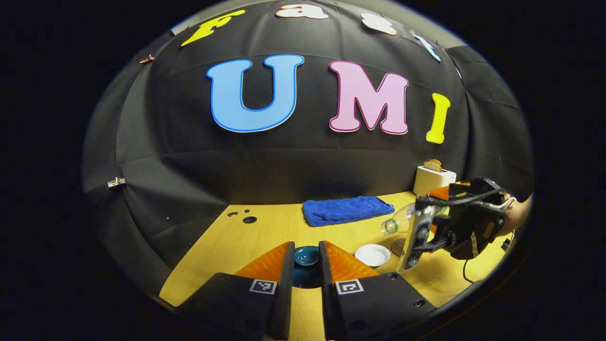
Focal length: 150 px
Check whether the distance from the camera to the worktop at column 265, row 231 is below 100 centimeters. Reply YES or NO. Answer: YES.
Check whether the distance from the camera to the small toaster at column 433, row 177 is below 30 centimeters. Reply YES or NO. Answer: NO.
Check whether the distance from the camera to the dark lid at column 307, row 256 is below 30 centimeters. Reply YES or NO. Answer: YES.
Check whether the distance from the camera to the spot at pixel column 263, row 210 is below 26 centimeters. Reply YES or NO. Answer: NO.
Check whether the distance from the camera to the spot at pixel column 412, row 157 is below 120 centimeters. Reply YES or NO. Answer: YES.
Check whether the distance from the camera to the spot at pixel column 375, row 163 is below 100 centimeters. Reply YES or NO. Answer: YES.
